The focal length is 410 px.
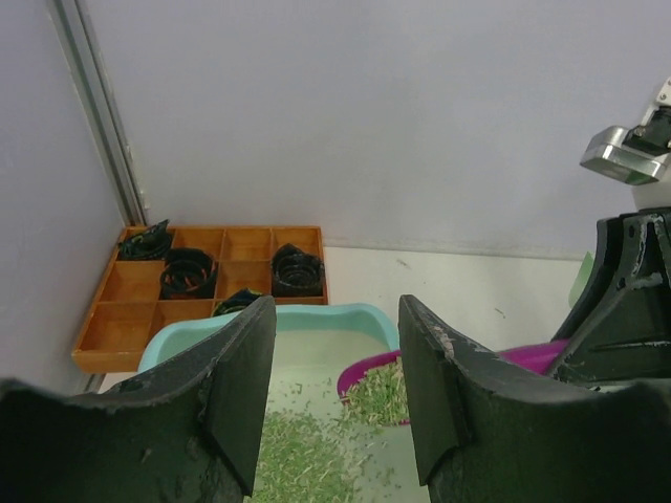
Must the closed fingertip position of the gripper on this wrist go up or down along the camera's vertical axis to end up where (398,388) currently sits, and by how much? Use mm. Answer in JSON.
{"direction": "down", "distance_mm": 85}

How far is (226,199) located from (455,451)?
696mm

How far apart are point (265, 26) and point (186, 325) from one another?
39.2cm

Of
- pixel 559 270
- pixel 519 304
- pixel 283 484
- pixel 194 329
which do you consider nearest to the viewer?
pixel 194 329

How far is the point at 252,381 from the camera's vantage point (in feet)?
0.35

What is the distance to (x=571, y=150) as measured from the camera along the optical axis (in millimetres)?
658

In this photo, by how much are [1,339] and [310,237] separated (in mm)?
462

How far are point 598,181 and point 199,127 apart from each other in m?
0.67

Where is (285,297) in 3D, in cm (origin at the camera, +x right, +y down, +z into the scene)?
(-8.7, 7.2, 63.2)

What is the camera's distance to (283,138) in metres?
0.64

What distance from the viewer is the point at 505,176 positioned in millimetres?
692

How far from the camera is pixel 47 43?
0.48 m

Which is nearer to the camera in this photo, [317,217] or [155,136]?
[155,136]

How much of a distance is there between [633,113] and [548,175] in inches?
5.68

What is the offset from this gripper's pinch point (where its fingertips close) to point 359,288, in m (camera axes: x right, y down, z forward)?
(0.032, 0.048, 0.572)

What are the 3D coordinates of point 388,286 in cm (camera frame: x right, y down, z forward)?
(8.3, 6.4, 72.9)

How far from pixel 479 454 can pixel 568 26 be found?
2.094 feet

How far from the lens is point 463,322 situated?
68.5 cm

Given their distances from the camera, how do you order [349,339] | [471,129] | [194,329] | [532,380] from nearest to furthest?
[532,380]
[194,329]
[349,339]
[471,129]

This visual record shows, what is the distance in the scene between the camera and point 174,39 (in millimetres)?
541

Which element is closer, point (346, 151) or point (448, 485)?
point (448, 485)

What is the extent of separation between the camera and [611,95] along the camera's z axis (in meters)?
0.60

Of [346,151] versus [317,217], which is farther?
[317,217]

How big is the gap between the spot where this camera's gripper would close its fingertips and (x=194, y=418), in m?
0.09

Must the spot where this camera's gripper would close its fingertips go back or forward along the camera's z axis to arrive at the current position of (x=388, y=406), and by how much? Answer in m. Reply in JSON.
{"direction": "forward", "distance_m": 0.160}

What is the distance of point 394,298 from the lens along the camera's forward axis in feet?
2.33

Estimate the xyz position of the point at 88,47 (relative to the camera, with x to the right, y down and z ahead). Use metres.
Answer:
(-0.332, -0.266, 0.530)
